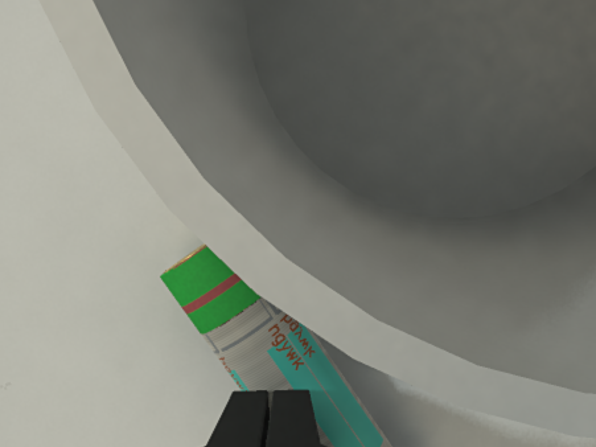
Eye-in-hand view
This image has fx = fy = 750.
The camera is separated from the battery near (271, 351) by 139mm.
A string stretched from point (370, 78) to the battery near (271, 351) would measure 56mm.
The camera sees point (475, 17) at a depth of 143mm.
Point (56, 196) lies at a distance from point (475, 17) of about 91mm.
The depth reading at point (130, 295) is 157mm.
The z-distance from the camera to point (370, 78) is 145mm.
